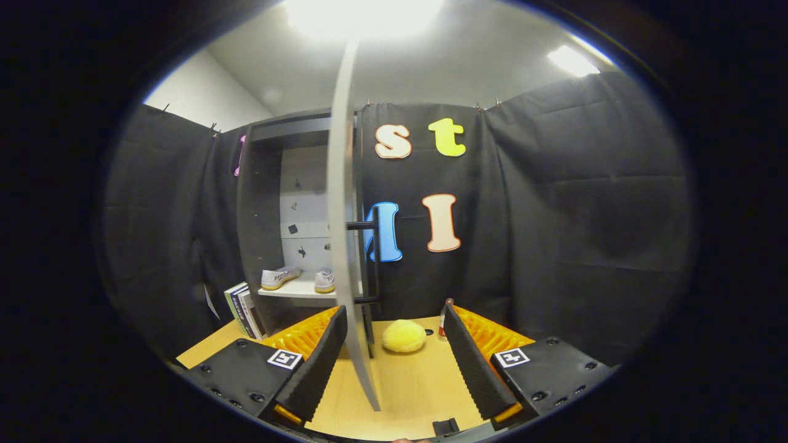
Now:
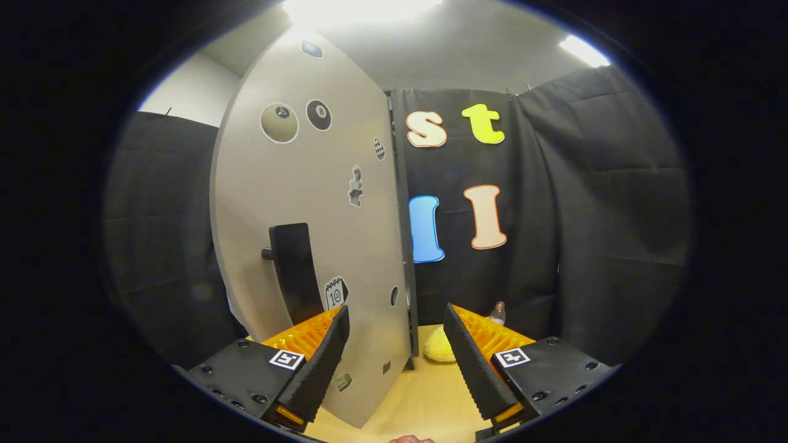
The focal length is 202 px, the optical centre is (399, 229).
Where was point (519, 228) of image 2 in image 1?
[475, 234]
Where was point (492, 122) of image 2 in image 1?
[456, 135]
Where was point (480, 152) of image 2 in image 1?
[441, 164]
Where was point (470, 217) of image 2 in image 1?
[427, 223]
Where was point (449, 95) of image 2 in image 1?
[419, 109]
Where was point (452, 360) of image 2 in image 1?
[407, 351]
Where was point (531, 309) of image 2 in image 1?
[488, 310]
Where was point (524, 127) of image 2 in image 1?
[487, 140]
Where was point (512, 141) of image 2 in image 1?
[473, 153]
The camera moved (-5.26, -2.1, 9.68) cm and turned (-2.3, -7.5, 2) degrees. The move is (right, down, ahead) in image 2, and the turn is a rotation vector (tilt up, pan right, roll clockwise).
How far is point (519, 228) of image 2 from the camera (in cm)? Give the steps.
Match in image 1: (475, 234)
Lens distortion: too large to triangulate
Estimated depth ≈ 78.4 cm
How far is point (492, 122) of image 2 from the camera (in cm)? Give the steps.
Match in image 1: (456, 135)
Lens distortion: too large to triangulate
Estimated depth ≈ 78.1 cm
